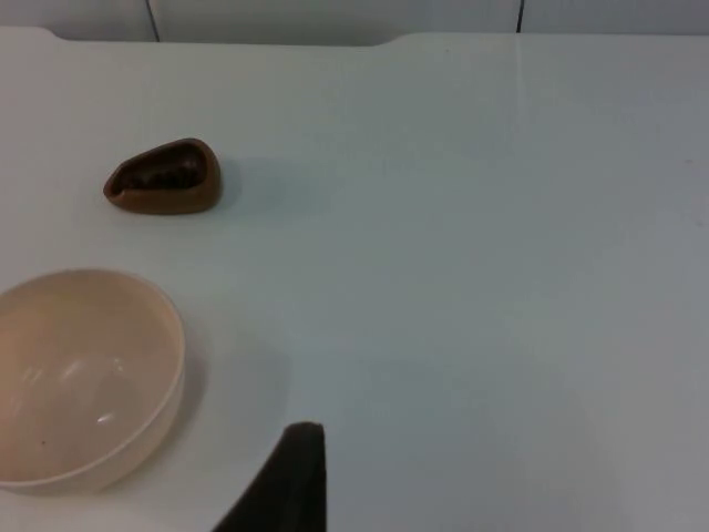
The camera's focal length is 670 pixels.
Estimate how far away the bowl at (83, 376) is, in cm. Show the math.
Real size ~ 13.8 cm
Opposite edges: (93, 269), (93, 490)
Size in pixels = 490 - 269 = 221 px
Distance = focal length * real size / size in pixels = 670 * 13.8 / 221 = 41.8 cm
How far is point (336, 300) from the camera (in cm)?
49.7
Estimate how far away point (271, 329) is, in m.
0.482
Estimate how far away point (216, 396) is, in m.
0.448
